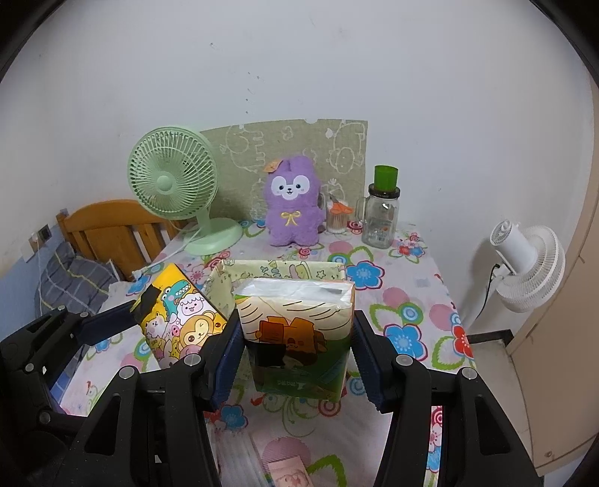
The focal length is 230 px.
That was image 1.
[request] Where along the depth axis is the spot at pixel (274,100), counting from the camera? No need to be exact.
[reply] Measured from the camera, the spot at pixel (274,100) is 47 cm away.
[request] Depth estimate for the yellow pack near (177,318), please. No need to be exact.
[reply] The camera sees the yellow pack near (177,318) at a depth of 12 cm.
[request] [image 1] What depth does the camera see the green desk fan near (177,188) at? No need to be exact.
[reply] Measured from the camera, the green desk fan near (177,188) is 40 cm away.
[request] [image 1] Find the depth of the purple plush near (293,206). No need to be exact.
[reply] The purple plush near (293,206) sits 51 cm from the camera.
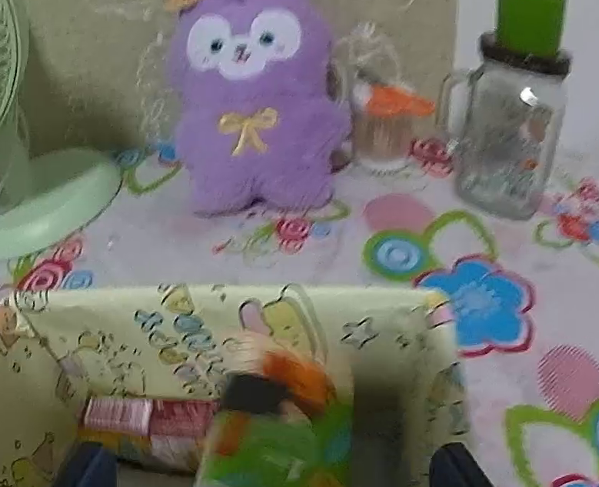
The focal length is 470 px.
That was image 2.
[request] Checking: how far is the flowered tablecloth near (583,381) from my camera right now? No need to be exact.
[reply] The depth of the flowered tablecloth near (583,381) is 24 cm.
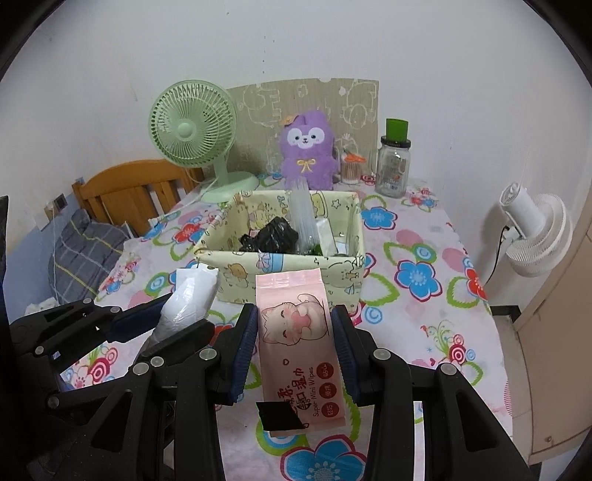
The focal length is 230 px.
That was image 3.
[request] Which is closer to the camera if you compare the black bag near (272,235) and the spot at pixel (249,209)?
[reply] Measured from the camera, the closer of the black bag near (272,235) and the spot at pixel (249,209) is the black bag near (272,235).
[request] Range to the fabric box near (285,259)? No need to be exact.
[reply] The fabric box near (285,259) sits 23 cm from the camera.
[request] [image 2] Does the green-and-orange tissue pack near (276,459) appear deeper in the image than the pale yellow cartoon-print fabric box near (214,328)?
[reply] no
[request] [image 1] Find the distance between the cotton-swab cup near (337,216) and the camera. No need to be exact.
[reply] The cotton-swab cup near (337,216) has a depth from the camera of 56 cm.
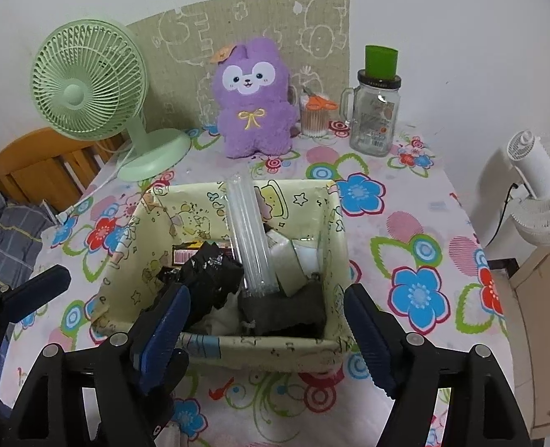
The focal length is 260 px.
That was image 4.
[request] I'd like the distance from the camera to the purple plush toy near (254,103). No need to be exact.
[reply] The purple plush toy near (254,103) appears at a camera distance of 38 cm.
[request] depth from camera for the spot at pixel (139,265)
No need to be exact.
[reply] The estimated depth of the spot at pixel (139,265) from the camera is 22 cm.
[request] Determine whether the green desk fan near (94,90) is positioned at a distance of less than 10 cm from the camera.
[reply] no
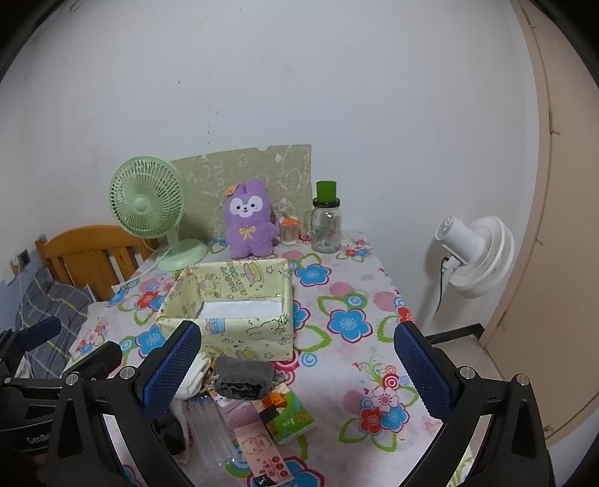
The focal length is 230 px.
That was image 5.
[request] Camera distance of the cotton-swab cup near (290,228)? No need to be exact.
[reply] The picture puts the cotton-swab cup near (290,228) at a depth of 64 cm.
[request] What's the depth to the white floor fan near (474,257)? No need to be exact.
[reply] From the lens, the white floor fan near (474,257) is about 56 cm away.
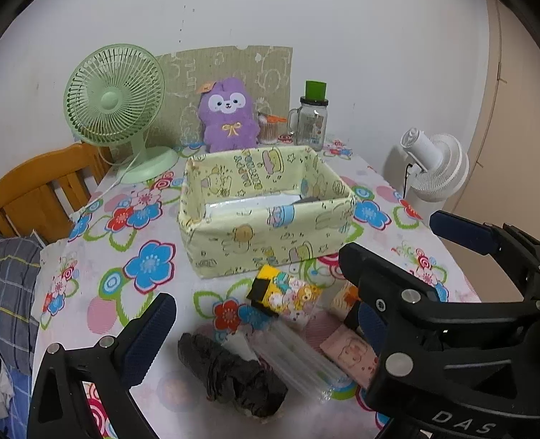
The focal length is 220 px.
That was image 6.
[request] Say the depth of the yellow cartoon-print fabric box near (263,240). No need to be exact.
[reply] Relative to the camera, the yellow cartoon-print fabric box near (263,240) sits at a depth of 23 cm.
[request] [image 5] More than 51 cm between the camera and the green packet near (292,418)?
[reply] no
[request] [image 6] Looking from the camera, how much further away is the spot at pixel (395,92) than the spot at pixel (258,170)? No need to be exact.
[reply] From the camera, the spot at pixel (395,92) is more distant than the spot at pixel (258,170) by 27 cm.
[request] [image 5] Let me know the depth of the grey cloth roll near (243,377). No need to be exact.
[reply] From the look of it, the grey cloth roll near (243,377) is 24 cm from the camera.
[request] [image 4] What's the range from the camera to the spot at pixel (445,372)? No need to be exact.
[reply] The depth at the spot at pixel (445,372) is 6 cm.
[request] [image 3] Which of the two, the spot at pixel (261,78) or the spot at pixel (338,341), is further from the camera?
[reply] Of the two, the spot at pixel (261,78) and the spot at pixel (338,341), the farther is the spot at pixel (261,78).
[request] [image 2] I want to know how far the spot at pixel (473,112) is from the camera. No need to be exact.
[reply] The spot at pixel (473,112) sits 34 cm from the camera.
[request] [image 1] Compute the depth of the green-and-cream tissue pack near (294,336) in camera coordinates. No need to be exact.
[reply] Seen from the camera, the green-and-cream tissue pack near (294,336) lies at a depth of 10 cm.
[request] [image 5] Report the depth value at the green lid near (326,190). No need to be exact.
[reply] The green lid near (326,190) is at a depth of 55 cm.
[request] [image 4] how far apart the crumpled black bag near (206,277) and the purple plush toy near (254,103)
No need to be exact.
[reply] The purple plush toy near (254,103) lies at a distance from the crumpled black bag near (206,277) of about 30 cm.
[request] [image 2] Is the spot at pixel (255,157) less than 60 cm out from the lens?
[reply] yes
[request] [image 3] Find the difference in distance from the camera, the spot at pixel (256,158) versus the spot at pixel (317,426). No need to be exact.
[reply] The spot at pixel (256,158) sits deeper in the scene than the spot at pixel (317,426), by 56 cm.
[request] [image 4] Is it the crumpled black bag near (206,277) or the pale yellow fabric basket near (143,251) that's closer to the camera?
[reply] The nearer to the camera, of the crumpled black bag near (206,277) and the pale yellow fabric basket near (143,251), is the crumpled black bag.
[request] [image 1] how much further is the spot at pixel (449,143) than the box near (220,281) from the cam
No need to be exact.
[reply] The camera's distance to the spot at pixel (449,143) is greater than its distance to the box near (220,281) by 12 cm.
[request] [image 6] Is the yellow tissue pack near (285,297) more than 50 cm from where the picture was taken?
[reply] no
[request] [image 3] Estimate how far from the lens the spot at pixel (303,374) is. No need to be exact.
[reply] The spot at pixel (303,374) lies at roughly 10 cm from the camera.
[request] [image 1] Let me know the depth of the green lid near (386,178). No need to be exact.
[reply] From where the picture was taken, the green lid near (386,178) is about 43 cm away.
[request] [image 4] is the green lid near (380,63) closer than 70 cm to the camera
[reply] yes
